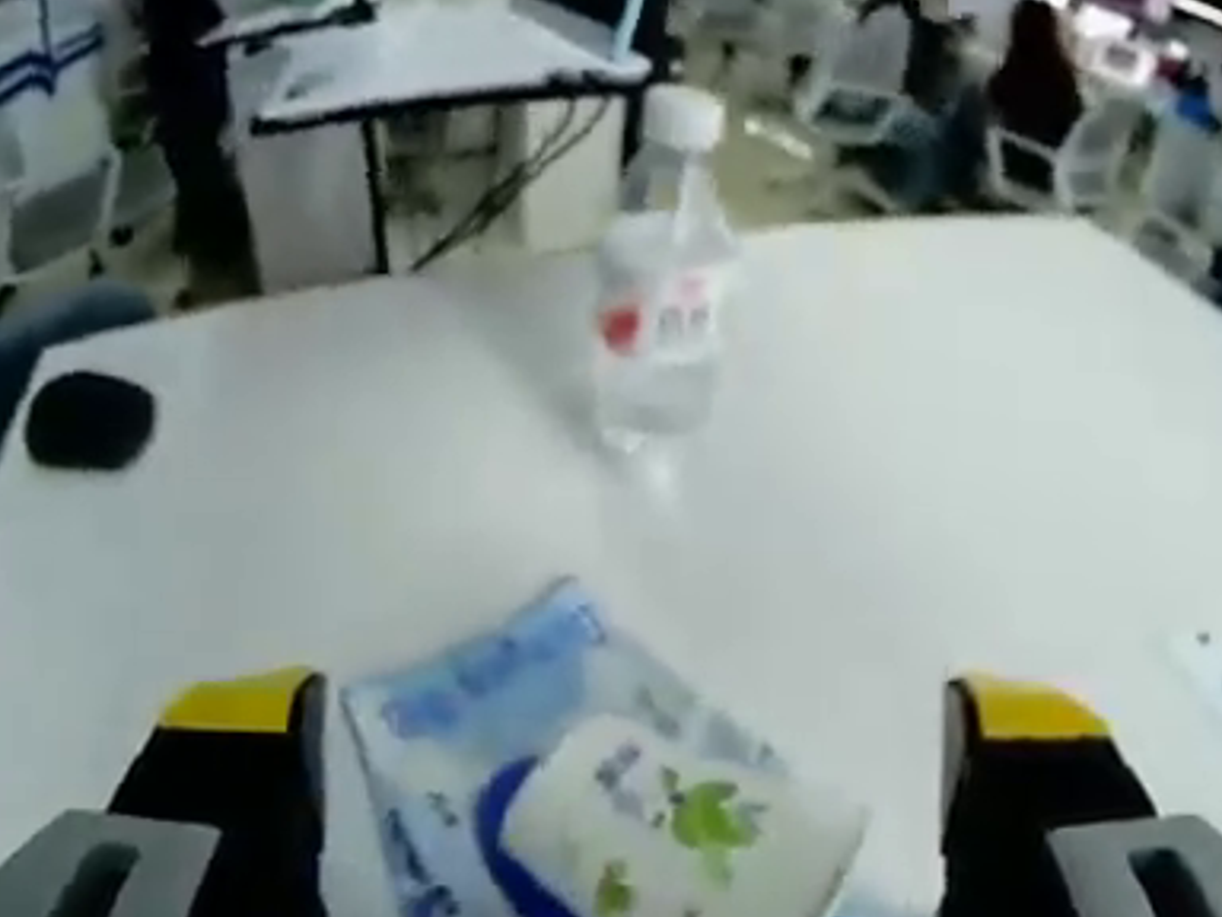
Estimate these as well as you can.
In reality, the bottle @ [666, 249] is 2.2 inches wide.
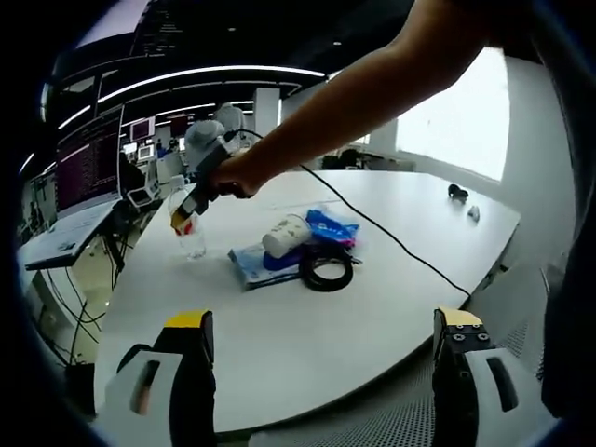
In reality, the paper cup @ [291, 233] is 2.2 inches wide.
